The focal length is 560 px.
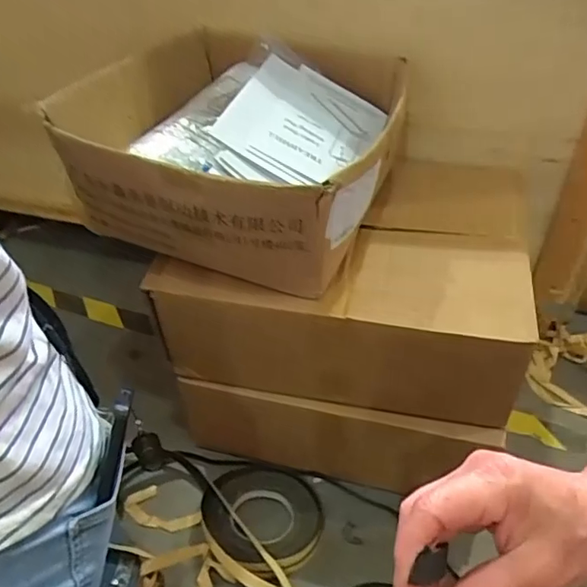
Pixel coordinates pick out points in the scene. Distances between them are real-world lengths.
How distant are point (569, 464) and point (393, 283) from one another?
1.440 ft

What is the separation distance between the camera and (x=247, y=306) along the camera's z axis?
0.642m

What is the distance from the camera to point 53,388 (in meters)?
0.375

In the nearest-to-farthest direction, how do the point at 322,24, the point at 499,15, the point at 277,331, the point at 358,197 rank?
the point at 358,197 → the point at 277,331 → the point at 499,15 → the point at 322,24

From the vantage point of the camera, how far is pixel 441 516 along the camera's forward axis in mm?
253

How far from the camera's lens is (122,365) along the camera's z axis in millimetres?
1004

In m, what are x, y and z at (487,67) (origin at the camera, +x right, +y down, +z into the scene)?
(0.310, -0.362, 0.888)

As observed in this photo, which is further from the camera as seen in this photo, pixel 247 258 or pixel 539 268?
pixel 539 268

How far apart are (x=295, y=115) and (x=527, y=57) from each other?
418 millimetres

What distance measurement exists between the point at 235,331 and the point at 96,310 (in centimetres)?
54.3

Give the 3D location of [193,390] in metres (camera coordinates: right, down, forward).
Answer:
(-0.139, 0.134, 0.770)

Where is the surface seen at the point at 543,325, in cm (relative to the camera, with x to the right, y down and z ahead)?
(45.5, 5.7, 101.0)

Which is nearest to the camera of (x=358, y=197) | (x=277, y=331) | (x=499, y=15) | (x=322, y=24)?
(x=358, y=197)

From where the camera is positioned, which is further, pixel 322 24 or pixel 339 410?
pixel 322 24

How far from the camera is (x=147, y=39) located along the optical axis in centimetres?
100.3

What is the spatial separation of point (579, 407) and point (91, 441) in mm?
808

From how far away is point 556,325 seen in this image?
1005 millimetres

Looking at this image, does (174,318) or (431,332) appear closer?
(431,332)

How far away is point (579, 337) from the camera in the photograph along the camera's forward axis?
1013mm

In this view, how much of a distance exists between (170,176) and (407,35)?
48.5 centimetres

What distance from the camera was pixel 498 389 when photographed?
640 millimetres

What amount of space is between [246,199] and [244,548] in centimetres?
46.8

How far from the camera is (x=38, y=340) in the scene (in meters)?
0.376
